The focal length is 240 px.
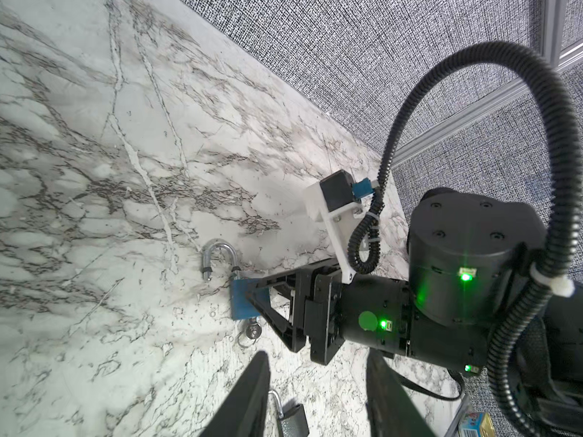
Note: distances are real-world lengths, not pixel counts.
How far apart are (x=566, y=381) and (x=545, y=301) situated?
0.059 meters

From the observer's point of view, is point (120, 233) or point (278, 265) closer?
point (120, 233)

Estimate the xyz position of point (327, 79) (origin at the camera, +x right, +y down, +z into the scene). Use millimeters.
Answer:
(89, -309, 583)

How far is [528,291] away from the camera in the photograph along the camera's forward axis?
0.372ft

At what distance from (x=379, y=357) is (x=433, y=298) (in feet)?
0.261

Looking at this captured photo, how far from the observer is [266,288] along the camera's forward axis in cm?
25.4

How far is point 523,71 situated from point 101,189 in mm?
305

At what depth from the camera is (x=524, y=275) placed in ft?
0.373

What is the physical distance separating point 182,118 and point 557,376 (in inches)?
15.63

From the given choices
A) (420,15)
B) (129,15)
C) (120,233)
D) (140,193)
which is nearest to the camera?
(120,233)

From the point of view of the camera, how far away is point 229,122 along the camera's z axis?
0.367 m

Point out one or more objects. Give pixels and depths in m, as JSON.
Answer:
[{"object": "key", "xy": [253, 331], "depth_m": 0.272}]

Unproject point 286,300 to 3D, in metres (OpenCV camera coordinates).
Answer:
(-0.005, 0.101, 0.319)

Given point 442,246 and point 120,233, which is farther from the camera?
point 120,233

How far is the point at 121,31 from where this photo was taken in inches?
11.89

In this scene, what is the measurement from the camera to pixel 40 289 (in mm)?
185

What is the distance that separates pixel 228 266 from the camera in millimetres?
284

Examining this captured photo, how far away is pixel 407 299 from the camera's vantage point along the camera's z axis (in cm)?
17.8
